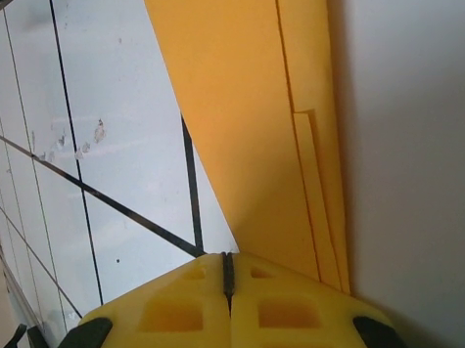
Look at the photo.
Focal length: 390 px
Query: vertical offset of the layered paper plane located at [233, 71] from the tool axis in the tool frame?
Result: The gripper should go 49 mm up.
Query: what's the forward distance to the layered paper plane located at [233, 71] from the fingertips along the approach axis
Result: It's 6 mm.
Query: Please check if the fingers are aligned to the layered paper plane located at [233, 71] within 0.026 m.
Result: no
